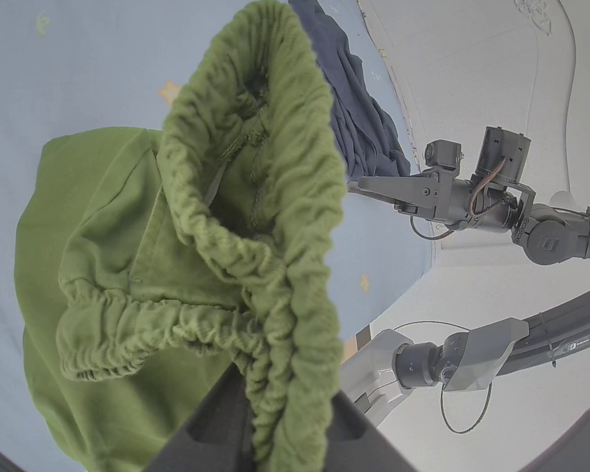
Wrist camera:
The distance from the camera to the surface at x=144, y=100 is 22 cm.
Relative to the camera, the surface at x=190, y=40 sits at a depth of 26 cm.
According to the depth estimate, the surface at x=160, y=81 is 23 cm from the camera.
